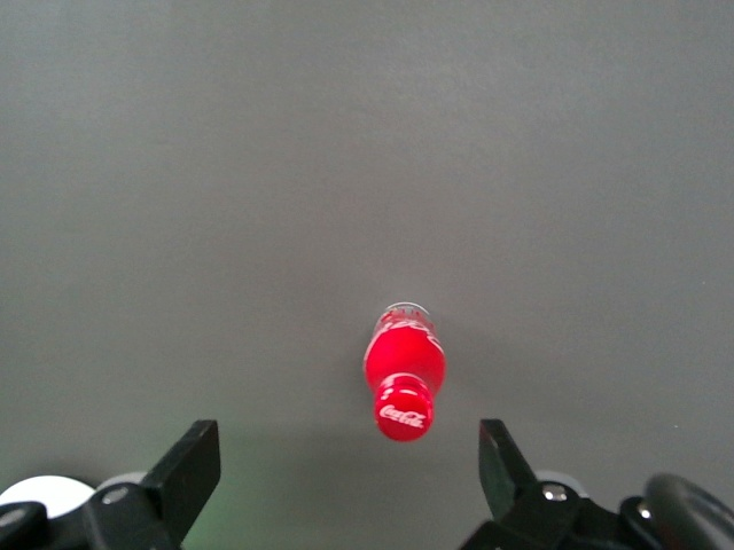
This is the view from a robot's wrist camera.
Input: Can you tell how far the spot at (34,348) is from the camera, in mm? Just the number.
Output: 409
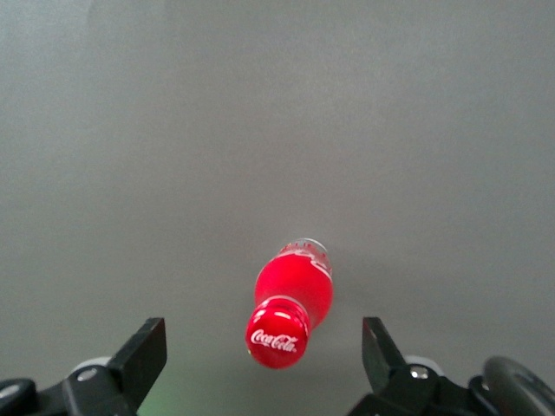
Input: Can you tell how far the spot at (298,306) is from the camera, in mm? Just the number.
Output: 161
